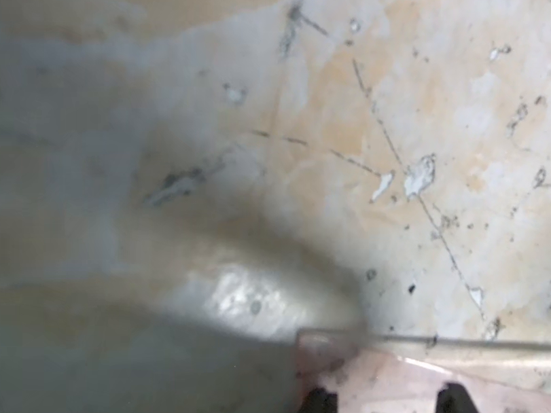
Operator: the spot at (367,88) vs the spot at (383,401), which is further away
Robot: spot at (383,401)
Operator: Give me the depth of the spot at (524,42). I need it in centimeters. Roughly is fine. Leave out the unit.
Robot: 9
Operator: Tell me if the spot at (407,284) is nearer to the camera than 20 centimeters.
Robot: Yes
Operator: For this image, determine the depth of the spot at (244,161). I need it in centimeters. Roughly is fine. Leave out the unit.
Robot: 8
